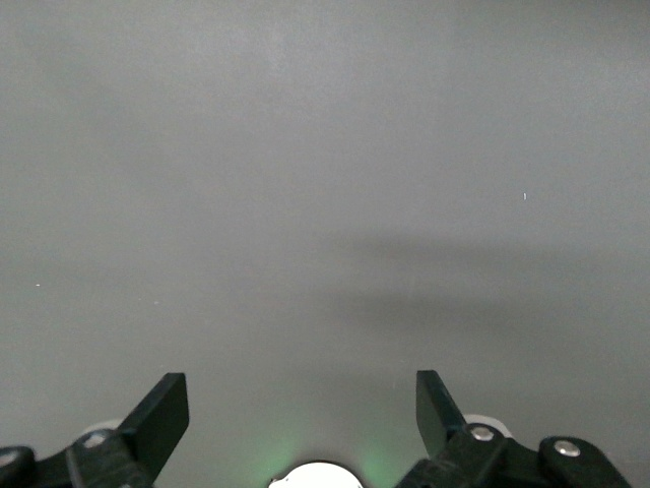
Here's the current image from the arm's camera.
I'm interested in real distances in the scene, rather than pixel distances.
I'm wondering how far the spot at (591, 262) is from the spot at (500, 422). 283 millimeters
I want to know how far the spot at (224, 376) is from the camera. 623 millimeters
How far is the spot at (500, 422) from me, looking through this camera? 619 millimeters
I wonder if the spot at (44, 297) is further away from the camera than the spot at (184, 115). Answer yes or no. yes
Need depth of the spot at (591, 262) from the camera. 538 millimeters
